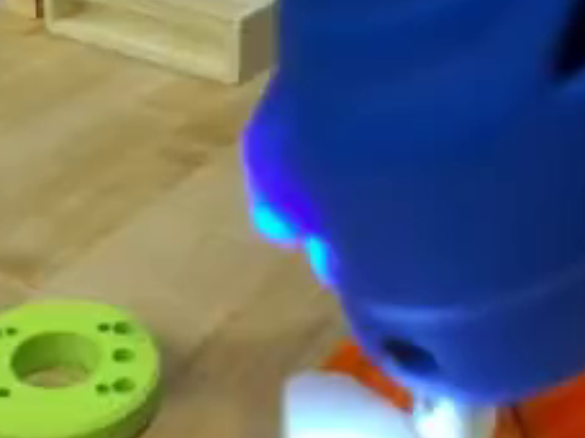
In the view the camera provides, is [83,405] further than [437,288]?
Yes

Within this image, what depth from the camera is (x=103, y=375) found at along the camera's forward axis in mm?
382

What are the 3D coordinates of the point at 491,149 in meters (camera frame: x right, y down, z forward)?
(0.021, -0.007, 0.101)

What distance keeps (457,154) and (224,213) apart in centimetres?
43.3

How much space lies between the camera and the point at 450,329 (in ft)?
0.393

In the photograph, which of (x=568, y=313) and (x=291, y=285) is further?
(x=291, y=285)

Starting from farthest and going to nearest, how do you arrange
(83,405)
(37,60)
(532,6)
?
(37,60) → (83,405) → (532,6)

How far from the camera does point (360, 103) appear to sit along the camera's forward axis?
105 millimetres

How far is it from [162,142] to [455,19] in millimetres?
516

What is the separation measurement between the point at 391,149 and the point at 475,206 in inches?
0.46

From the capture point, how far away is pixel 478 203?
4.17 inches

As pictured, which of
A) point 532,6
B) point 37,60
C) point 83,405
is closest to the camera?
point 532,6

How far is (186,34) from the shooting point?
70.0cm

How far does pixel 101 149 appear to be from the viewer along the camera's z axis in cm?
58.7

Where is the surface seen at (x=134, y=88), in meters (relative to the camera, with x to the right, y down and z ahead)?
(-0.114, -0.094, 0.669)

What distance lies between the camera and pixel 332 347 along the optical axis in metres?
0.438

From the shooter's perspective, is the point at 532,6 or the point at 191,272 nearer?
the point at 532,6

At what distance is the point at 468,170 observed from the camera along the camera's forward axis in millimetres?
103

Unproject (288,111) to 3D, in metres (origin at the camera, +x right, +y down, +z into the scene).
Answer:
(-0.001, -0.013, 0.115)

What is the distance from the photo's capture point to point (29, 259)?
0.482 metres

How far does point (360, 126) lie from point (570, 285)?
0.034 meters

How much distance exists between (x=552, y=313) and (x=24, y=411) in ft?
0.935

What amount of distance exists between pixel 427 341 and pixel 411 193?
25 millimetres
